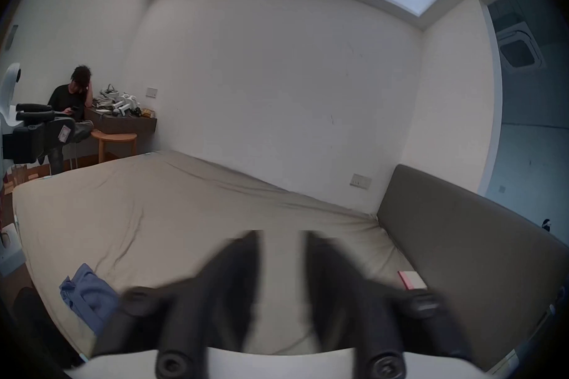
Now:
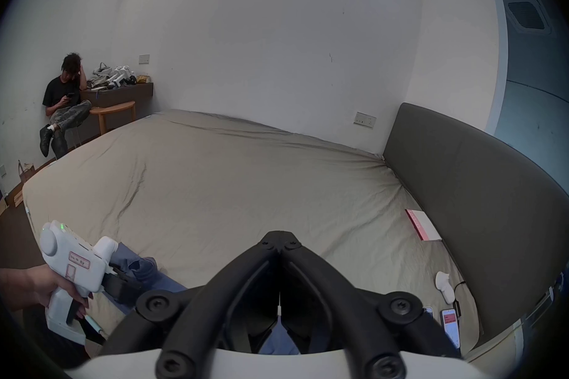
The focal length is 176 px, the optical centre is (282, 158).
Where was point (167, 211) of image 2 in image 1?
[165, 267]
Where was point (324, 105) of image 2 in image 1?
[323, 166]
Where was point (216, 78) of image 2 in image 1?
[220, 128]
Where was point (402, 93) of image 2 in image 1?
[397, 155]
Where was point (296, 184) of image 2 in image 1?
[293, 249]
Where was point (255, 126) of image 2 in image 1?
[253, 181]
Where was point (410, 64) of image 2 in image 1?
[407, 126]
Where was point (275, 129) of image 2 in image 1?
[273, 186]
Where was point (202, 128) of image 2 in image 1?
[201, 178]
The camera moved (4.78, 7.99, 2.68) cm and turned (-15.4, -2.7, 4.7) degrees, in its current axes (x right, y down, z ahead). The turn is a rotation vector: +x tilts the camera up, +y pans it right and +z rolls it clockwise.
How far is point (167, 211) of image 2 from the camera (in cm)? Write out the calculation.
In image 1: (165, 267)
Lens distortion: too large to triangulate
Estimated depth: about 47.4 cm
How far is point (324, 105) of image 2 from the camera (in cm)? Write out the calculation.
In image 1: (323, 166)
Lens distortion: small
Without the rotation = (323, 166) rotated by (15.4, 2.7, -4.7) degrees = (332, 114)
Disparity in y = 114 - 105 = 9 px, too small to triangulate
Estimated depth: about 130.3 cm
